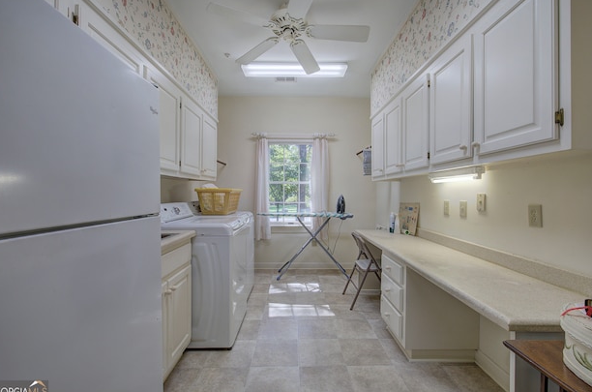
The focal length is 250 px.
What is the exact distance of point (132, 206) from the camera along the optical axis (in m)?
0.77

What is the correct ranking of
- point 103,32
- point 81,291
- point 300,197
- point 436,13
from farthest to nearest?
point 300,197
point 436,13
point 103,32
point 81,291

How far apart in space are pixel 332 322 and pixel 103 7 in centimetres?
261

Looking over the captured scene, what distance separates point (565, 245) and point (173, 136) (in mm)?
2390

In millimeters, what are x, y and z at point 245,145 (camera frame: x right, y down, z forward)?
(-768, -761, 3777)

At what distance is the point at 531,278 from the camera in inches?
47.6

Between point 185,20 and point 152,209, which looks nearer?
point 152,209

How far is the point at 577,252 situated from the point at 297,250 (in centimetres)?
305

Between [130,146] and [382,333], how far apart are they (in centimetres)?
220

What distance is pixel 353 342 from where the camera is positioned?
1.94 meters

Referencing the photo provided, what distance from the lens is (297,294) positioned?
2.87 meters

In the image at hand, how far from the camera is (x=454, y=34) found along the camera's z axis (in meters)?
1.43

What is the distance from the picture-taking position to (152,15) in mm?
1696

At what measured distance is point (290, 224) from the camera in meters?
3.84

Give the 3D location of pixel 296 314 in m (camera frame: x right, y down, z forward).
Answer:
(0.00, 1.14, 2.40)

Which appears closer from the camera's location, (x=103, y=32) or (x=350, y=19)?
(x=103, y=32)

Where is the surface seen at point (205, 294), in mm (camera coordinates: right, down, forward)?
(-655, 714, 1811)

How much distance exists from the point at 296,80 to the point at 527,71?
102 inches

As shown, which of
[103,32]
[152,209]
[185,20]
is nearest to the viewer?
[152,209]

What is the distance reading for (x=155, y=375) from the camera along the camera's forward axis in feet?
2.96

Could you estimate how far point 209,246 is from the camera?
1802mm

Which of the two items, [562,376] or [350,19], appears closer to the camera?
[562,376]

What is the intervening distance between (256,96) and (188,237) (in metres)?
2.73
